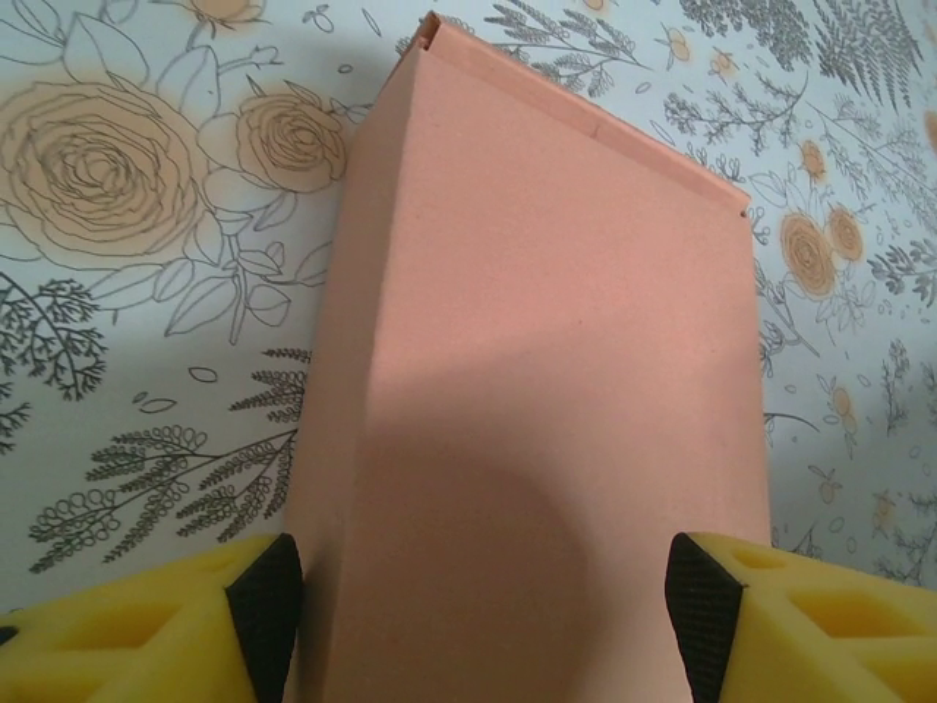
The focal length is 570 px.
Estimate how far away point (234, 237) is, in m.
0.126
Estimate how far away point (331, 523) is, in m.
0.092
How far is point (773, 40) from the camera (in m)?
0.279
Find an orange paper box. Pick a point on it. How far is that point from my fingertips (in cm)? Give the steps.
Where the fingertips would meet: pixel (484, 561), depth ≈ 9.4 cm
Orange paper box: pixel (535, 391), depth ≈ 10.9 cm
Forward = object depth − fingertip depth = 10.9 − 9.4 = 1.5 cm
Right of the fingertips ≈ 1.0 cm
Down from the fingertips ≈ -2.7 cm
Total distance = √(forward² + right² + down²) = √(1.5² + 1.0² + (-2.7)²) = 3.2 cm
